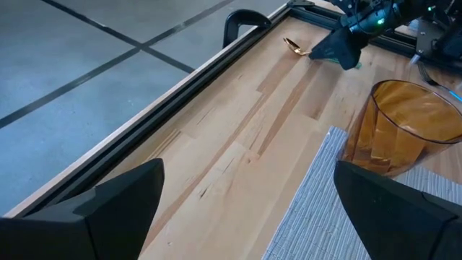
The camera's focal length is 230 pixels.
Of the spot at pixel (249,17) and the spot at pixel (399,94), the spot at pixel (249,17) is lower.
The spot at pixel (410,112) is 0.09 meters above the table.
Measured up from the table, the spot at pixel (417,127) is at 0.08 meters.
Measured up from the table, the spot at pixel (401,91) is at 0.11 meters.
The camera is 0.27 meters above the table.
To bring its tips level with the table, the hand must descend 0.17 meters.
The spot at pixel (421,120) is 0.09 meters above the table.
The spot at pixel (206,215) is 0.00 meters above the table.
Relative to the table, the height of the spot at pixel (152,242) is 0.00 meters.
